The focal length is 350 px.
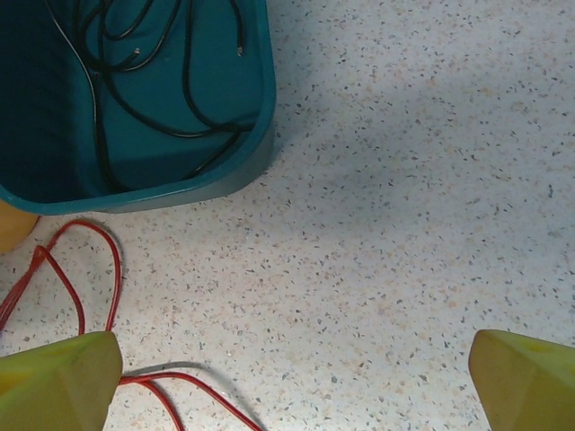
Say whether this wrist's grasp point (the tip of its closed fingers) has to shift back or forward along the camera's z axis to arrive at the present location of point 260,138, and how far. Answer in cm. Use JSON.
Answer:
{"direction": "forward", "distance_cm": 7.3}

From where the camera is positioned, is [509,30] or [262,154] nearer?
[262,154]

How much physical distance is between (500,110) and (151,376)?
10.71 inches

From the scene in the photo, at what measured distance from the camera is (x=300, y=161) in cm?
22.8

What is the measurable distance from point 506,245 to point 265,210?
0.145m

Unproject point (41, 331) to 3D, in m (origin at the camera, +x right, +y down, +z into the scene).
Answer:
(-0.164, 0.075, 0.232)

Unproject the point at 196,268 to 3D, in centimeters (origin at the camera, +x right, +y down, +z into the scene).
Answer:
(-5.9, 3.2, 22.5)

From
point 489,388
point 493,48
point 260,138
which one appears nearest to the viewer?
point 489,388

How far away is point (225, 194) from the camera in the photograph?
0.215m

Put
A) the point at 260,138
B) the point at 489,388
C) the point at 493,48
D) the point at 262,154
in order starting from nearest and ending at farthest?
the point at 489,388 < the point at 260,138 < the point at 262,154 < the point at 493,48

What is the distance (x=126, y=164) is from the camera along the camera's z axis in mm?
242

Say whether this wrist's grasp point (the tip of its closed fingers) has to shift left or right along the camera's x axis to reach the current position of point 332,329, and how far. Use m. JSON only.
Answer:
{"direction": "right", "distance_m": 0.025}

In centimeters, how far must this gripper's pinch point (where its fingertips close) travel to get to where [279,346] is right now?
12.5

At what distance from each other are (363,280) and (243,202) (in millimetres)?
90

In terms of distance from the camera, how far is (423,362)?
198mm

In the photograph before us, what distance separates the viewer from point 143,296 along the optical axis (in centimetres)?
22.7

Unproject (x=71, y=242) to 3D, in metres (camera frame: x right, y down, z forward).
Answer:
(-0.149, 0.016, 0.240)

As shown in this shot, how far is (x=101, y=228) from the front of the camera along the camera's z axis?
0.783ft

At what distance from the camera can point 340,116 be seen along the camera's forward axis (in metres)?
0.230

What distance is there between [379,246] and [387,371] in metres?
0.072

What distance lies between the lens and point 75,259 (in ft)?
0.779

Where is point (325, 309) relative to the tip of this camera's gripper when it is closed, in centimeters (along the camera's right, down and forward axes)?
(2.1, 1.9, 11.8)

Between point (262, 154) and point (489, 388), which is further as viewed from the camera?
point (262, 154)

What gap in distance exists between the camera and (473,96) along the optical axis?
0.221 m

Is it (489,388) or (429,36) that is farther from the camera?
(429,36)

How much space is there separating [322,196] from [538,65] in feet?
0.521

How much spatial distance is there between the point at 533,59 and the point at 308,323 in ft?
0.712
